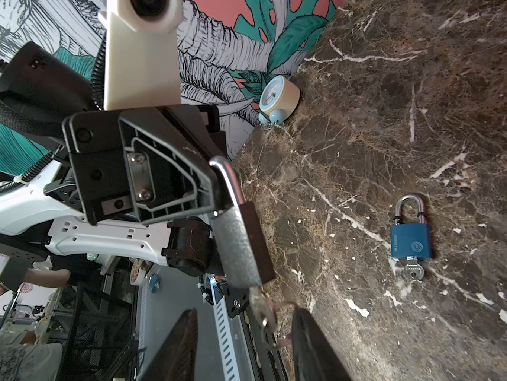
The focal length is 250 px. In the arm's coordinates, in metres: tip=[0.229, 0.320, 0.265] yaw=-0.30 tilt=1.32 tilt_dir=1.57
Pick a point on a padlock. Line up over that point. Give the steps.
Padlock: pixel (409, 235)
Going straight down, the gripper lands at: (454, 370)
Error right in the image ~ 0.017 m, after correcting for the viewing angle (in raw pixels, the point is left of the landing spot)
Error up in the image ~ 0.112 m
Image right, in the arm's axes = (cos(yaw), sin(yaw)) = (cos(-0.30), sin(-0.30)) = (0.955, -0.296)
Image up, in the arm's axes = (-sin(yaw), cos(yaw)) = (0.296, 0.955)
Move = error right * image right + error up * image up = 0.017 * (0.955, -0.296) + 0.112 * (0.296, 0.955) = (0.049, 0.102) m
New position = tip + move = (0.229, 0.320) + (0.049, 0.102) = (0.278, 0.422) m
Length of the move = sqrt(0.049**2 + 0.102**2) = 0.113 m
Lined up to begin with (within 0.02 m)? 0.113 >= 0.02, so no
